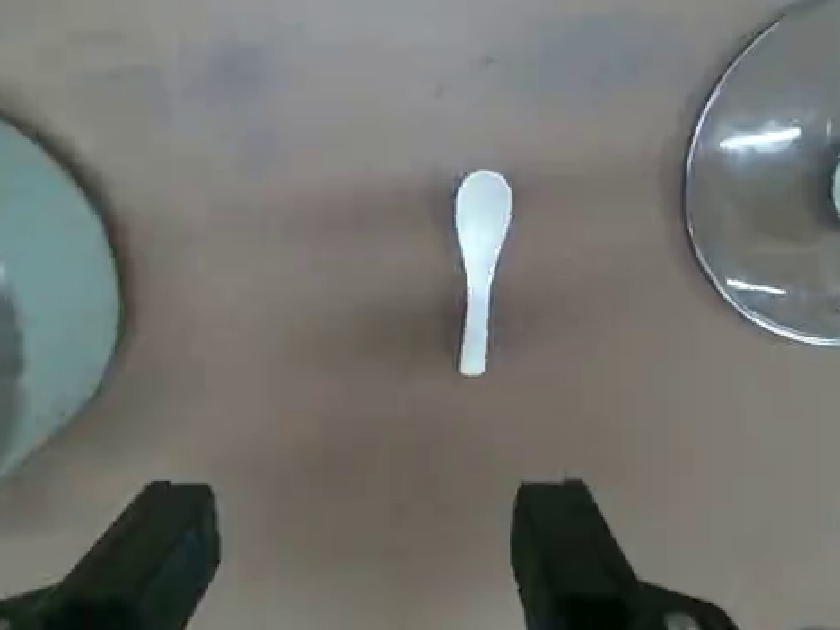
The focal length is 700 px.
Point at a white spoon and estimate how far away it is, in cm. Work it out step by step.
Pixel: (483, 214)
Endpoints: (482, 171), (482, 374)
Size in the image = 374 − 171 = 203 px
Real size ≈ 14.0 cm
Depth = focal length × real size ÷ size in the image = 700 × 14.0 ÷ 203 = 48.3 cm
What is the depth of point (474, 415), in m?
0.50
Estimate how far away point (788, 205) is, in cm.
45.2
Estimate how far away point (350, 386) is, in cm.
49.2
